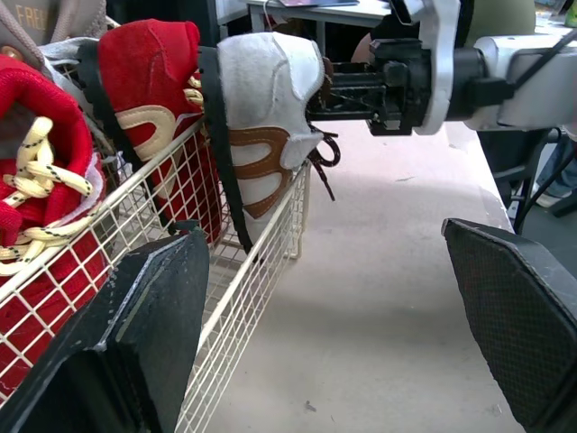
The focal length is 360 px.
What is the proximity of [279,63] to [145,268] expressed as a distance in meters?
0.134

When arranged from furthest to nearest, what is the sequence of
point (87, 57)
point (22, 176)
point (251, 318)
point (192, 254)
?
1. point (251, 318)
2. point (87, 57)
3. point (22, 176)
4. point (192, 254)

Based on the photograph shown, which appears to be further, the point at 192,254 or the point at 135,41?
the point at 135,41

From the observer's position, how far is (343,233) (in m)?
0.360

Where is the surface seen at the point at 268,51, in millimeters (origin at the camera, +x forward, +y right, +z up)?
(172, -11, 77)

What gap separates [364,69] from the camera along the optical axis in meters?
0.219

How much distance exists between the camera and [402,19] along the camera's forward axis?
0.704ft

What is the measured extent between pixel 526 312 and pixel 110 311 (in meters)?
0.075

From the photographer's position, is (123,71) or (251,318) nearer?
(123,71)

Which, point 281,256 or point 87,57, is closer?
point 87,57

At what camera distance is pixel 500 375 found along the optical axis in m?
0.076

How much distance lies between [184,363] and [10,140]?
0.131 metres

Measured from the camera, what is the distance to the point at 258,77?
17.1 centimetres

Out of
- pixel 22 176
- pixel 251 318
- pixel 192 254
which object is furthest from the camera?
pixel 251 318

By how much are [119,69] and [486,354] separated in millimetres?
204

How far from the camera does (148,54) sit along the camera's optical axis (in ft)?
0.614

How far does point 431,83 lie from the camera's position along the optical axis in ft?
0.693

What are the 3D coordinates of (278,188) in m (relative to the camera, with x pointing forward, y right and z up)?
(0.212, -0.008, 0.014)

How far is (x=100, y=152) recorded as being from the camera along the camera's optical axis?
0.216m

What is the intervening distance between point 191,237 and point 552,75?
0.238 metres

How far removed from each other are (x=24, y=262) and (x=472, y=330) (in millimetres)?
153

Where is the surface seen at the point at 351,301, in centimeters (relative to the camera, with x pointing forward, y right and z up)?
(29.6, 4.9, -7.4)

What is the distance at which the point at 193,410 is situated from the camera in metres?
0.223
